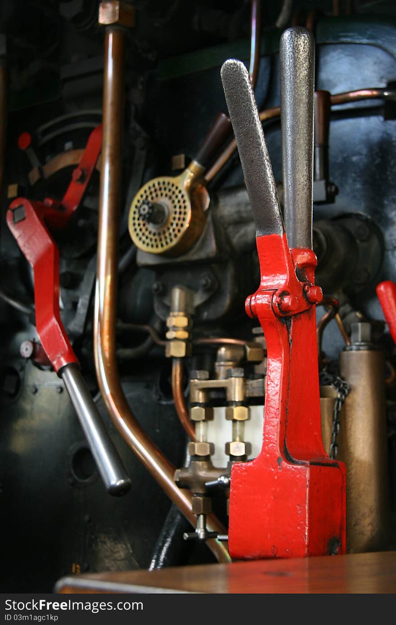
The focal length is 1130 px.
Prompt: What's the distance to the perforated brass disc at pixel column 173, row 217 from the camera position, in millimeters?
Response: 1611 mm from the camera.

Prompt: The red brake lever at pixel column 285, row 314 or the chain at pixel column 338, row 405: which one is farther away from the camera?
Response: I'd go with the chain.

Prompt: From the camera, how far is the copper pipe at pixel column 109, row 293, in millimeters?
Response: Approximately 1651 mm.

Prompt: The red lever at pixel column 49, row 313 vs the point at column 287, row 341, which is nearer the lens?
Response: The point at column 287, row 341 is closest.

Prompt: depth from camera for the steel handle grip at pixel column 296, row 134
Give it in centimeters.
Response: It's 112.3 cm away.

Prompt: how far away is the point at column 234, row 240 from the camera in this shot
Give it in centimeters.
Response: Maybe 163.7 cm.

